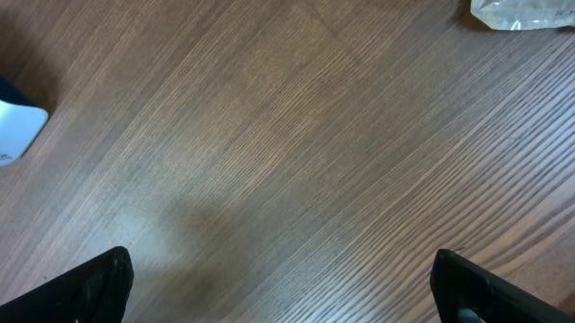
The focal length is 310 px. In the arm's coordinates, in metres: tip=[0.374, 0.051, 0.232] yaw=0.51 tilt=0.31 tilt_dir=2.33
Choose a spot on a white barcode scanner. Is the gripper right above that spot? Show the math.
White barcode scanner: at (12, 120)
Going straight down, the gripper lands at: (300, 152)
Gap right in the image ~ -0.293 m
Gap up in the image ~ 0.033 m
Image right, in the arm's axes = (cos(yaw), sin(yaw)) = (cos(0.51), sin(0.51)) = (0.873, 0.488)
Image up, in the arm's axes = (-sin(yaw), cos(yaw)) = (-0.488, 0.873)
Move = gap right * image right + gap up * image up = -0.293 * (0.873, 0.488) + 0.033 * (-0.488, 0.873) = (-0.272, -0.114) m
New position = tip + move = (0.374, 0.051) + (-0.272, -0.114) = (0.102, -0.063) m
Length of the move = sqrt((-0.272)**2 + (-0.114)**2) = 0.295 m
Lined up (within 0.02 m)? 0.295 >= 0.02, so no
